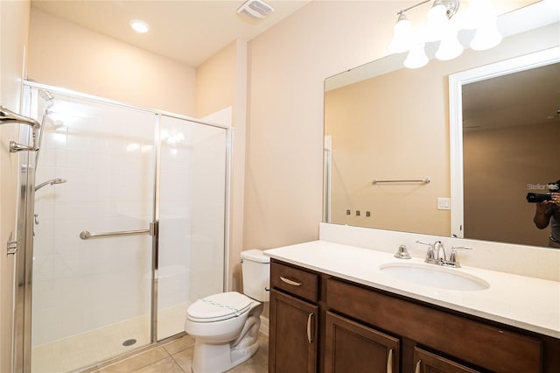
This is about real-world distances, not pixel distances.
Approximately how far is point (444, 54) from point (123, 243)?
2743 mm

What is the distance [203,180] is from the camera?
268cm

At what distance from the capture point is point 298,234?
207 centimetres

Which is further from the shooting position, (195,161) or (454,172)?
(195,161)

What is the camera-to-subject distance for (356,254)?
4.95 feet

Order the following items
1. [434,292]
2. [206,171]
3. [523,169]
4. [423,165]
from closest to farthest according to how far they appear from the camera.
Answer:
[434,292] → [523,169] → [423,165] → [206,171]

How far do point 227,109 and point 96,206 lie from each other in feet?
4.75

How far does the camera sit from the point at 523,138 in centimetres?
117

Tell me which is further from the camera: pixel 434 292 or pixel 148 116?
pixel 148 116

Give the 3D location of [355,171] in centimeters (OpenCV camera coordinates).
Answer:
(51, -10, 176)

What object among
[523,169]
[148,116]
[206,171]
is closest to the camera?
[523,169]

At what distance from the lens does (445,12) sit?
1323mm

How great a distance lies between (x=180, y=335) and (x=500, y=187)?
96.7 inches

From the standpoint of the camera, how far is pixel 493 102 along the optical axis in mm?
1264

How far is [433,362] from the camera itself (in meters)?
0.89

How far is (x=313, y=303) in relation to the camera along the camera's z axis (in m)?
1.30

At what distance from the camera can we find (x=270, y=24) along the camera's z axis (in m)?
2.30

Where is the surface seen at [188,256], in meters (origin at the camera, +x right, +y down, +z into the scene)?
(-0.93, 0.71, 2.66)

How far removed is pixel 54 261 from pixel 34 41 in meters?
1.79

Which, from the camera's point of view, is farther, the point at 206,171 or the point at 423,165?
the point at 206,171

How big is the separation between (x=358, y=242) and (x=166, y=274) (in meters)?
1.85

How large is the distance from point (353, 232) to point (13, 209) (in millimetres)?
1883

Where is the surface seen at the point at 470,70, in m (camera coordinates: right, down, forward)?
(0.96, -0.59, 1.32)
